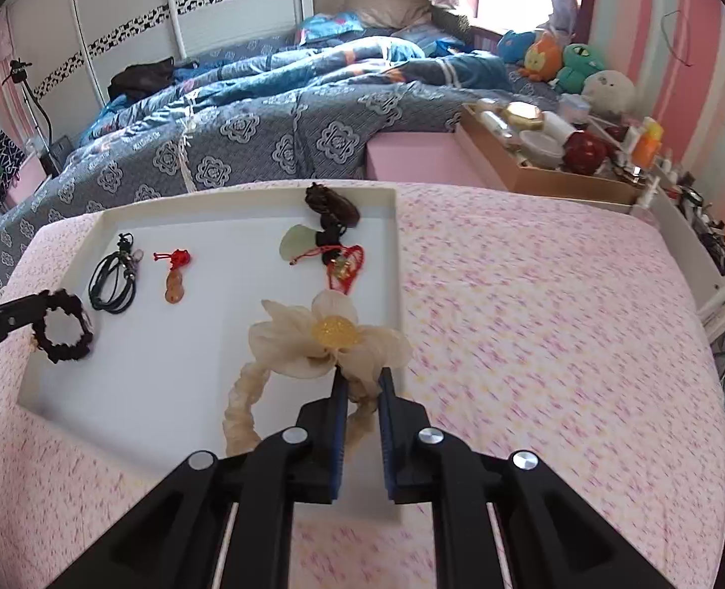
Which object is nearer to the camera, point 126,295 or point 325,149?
point 126,295

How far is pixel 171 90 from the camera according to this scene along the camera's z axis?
1032 mm

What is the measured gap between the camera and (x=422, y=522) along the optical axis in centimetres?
13.9

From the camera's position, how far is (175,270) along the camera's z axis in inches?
9.22

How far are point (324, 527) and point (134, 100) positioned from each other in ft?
7.429

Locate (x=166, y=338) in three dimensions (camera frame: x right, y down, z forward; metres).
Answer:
(-0.152, 0.034, 0.204)

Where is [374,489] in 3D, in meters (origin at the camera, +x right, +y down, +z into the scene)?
(0.007, 0.111, 0.151)

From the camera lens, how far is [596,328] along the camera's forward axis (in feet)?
0.668

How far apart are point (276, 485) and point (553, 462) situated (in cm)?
18.5

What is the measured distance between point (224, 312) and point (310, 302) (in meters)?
0.068

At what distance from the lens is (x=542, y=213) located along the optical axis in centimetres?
28.0

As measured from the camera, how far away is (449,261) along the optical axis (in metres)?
0.244

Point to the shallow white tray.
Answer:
(395,248)

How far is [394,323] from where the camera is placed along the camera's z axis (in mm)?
209

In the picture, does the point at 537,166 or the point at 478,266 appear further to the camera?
the point at 537,166

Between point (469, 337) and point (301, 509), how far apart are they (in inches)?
6.18

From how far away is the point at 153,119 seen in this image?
3.028 feet

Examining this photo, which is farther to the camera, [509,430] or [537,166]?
[537,166]
